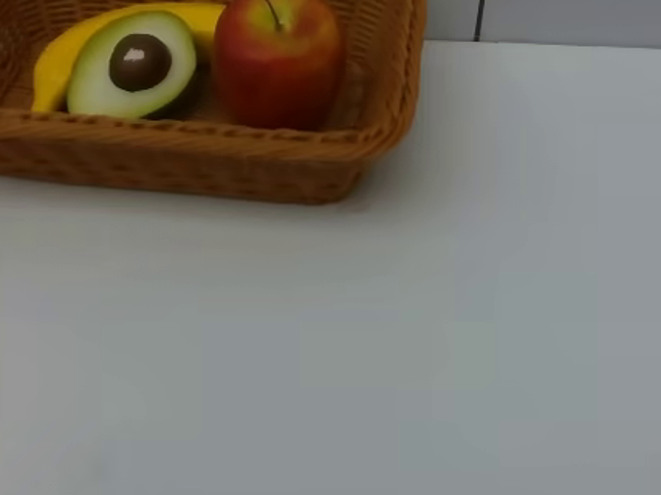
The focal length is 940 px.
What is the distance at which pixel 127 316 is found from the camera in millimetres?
500

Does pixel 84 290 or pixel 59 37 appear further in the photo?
pixel 59 37

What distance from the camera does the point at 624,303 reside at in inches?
20.36

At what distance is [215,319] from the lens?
1.640 ft

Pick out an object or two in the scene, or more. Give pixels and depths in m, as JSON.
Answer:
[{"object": "red apple", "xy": [277, 56], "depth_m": 0.540}, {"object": "tan basket", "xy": [152, 166], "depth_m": 0.541}, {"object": "halved avocado", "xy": [133, 65], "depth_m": 0.569}]

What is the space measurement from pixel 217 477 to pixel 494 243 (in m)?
0.22

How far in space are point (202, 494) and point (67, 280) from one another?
15.8 cm

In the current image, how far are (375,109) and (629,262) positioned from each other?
17.4cm

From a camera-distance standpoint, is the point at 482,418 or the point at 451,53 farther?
the point at 451,53

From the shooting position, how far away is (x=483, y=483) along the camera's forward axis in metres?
0.43

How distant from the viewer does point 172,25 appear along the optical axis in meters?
0.59

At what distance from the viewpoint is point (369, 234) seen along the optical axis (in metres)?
0.55

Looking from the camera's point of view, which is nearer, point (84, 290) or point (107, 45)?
point (84, 290)

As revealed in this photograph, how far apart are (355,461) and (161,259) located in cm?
17.0

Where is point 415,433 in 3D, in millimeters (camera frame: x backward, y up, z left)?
(-452, -90, -41)

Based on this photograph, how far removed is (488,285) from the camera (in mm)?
525

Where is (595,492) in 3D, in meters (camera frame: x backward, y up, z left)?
(-0.432, -0.112, -0.121)

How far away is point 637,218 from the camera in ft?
1.86
